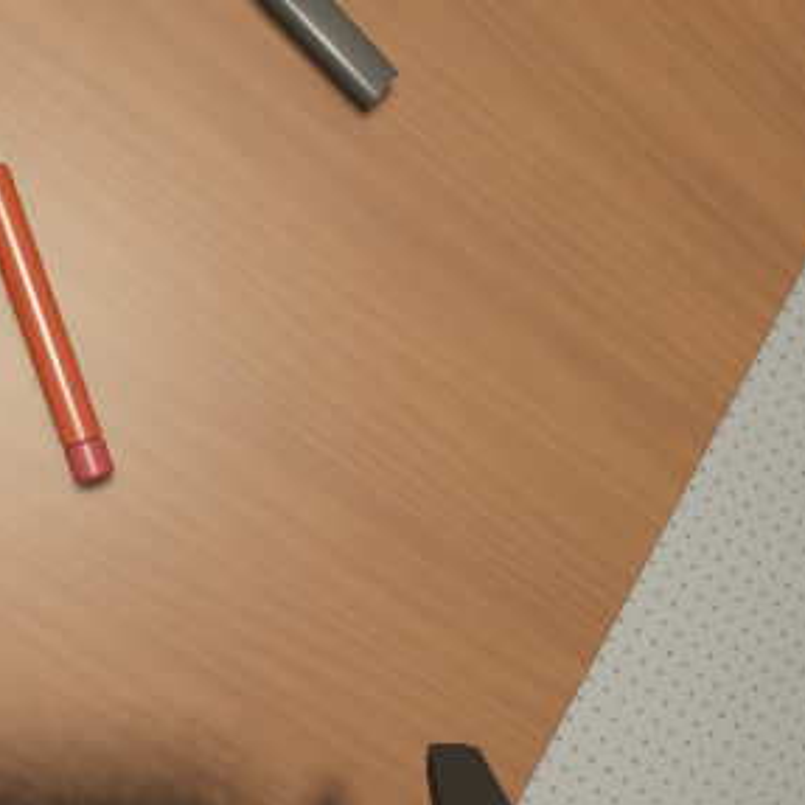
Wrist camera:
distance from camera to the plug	22.1 cm
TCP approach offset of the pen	10.3 cm
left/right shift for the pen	left 2.3 cm
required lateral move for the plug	right
